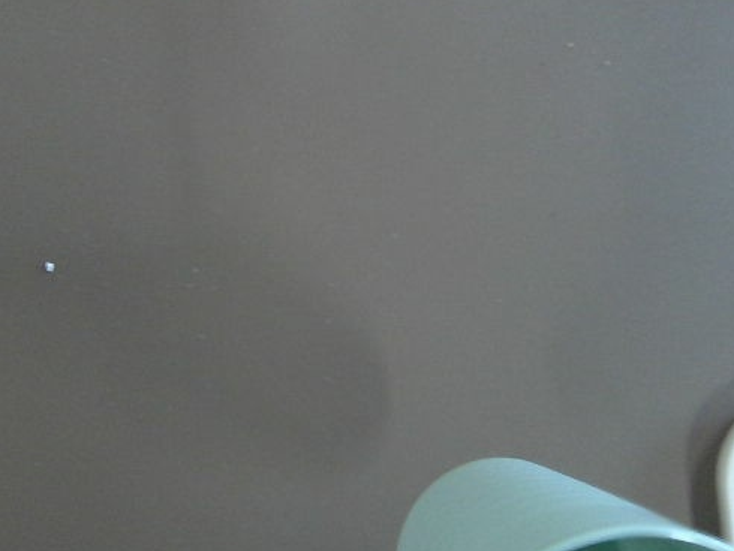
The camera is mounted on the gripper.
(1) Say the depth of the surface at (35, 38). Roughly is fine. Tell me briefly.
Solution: In camera coordinates, the surface at (35, 38) has a depth of 11in.
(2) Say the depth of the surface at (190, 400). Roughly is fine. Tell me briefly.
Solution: In camera coordinates, the surface at (190, 400) has a depth of 11in.
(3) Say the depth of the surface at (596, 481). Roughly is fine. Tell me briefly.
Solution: In camera coordinates, the surface at (596, 481) has a depth of 11in.
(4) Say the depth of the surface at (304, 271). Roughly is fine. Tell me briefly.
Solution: In camera coordinates, the surface at (304, 271) has a depth of 11in.
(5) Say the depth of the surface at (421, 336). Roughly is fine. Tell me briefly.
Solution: In camera coordinates, the surface at (421, 336) has a depth of 11in.
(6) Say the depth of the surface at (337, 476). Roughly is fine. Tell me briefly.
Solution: In camera coordinates, the surface at (337, 476) has a depth of 11in.
